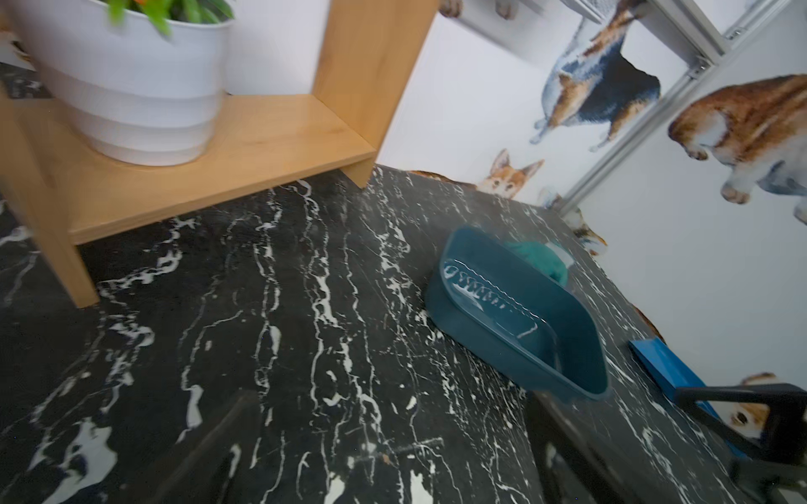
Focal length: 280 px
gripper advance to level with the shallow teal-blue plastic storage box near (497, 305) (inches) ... 11.1
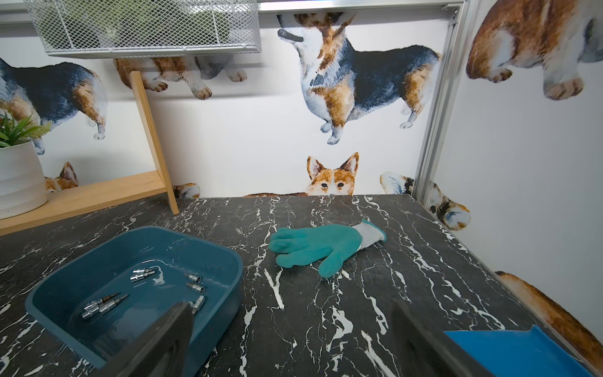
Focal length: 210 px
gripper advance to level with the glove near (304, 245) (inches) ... 9.7
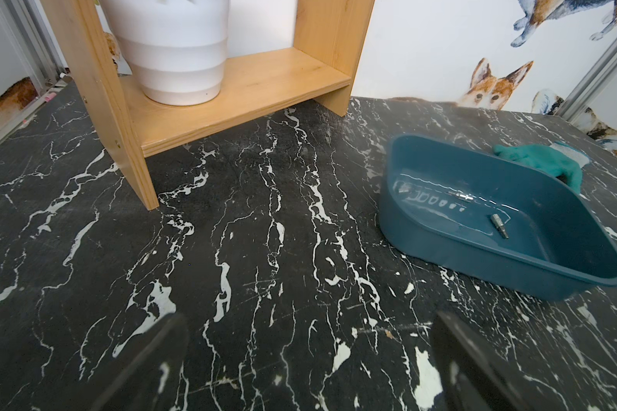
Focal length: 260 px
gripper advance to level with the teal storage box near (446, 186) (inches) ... 10.9
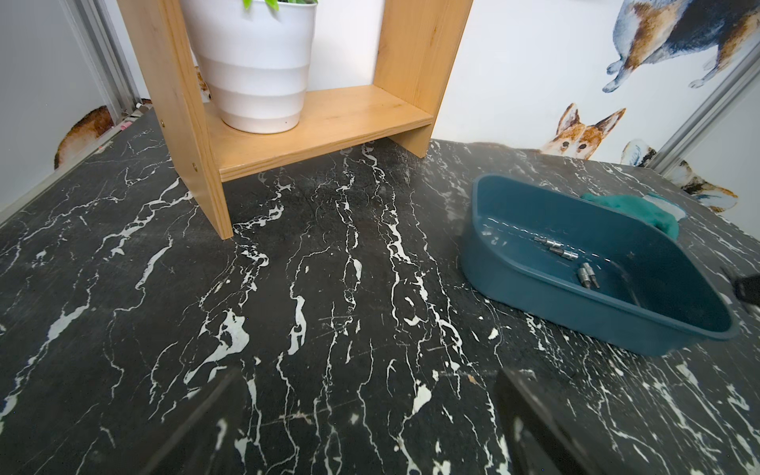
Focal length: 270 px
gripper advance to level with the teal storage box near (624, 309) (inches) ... 4.3
